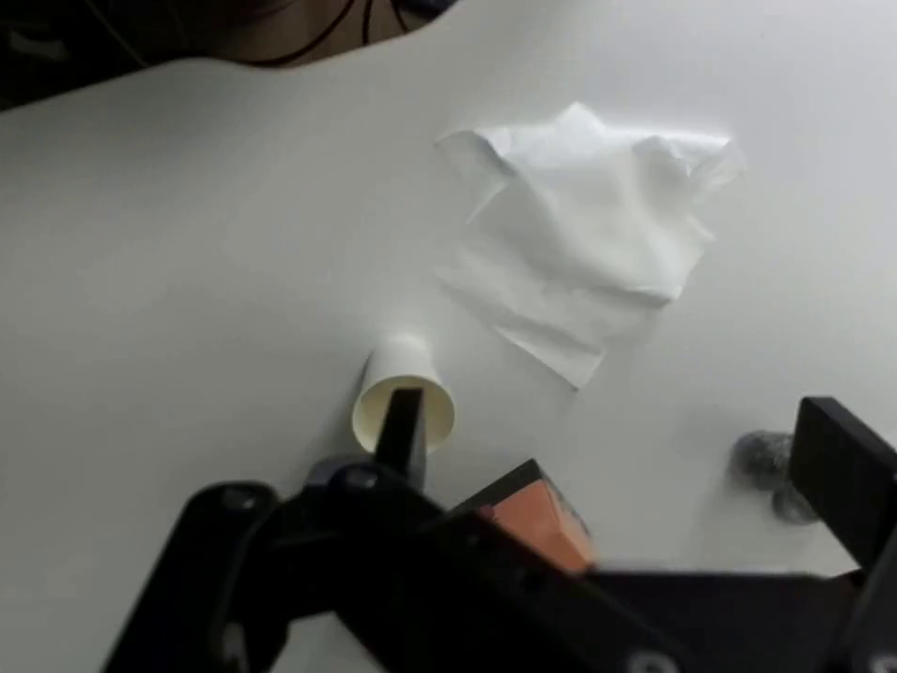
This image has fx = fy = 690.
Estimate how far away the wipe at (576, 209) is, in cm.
66.9
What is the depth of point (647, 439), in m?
0.765
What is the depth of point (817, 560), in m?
0.885
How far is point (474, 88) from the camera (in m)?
0.585
